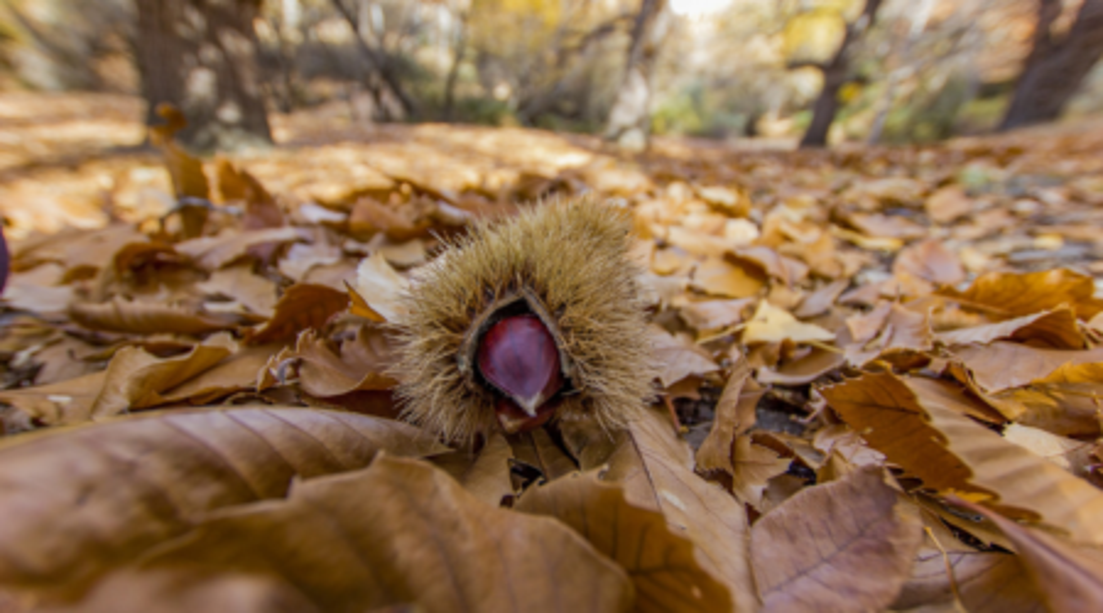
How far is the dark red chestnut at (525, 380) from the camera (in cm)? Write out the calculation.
Edge pixels: (519, 313), (519, 431)
Real span ≈ 3.1 cm
Span in pixels = 431 − 313 = 118 px
Focal length ≈ 420 px
Depth = focal length × real span ÷ span in pixels = 420 × 3.1 ÷ 118 = 11.0 cm
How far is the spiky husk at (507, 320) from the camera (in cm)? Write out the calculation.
Edge pixels: (390, 369), (655, 369)
Real span ≈ 7.6 cm
Span in pixels = 655 − 390 = 265 px
Depth = focal length × real span ÷ span in pixels = 420 × 7.6 ÷ 265 = 12.0 cm
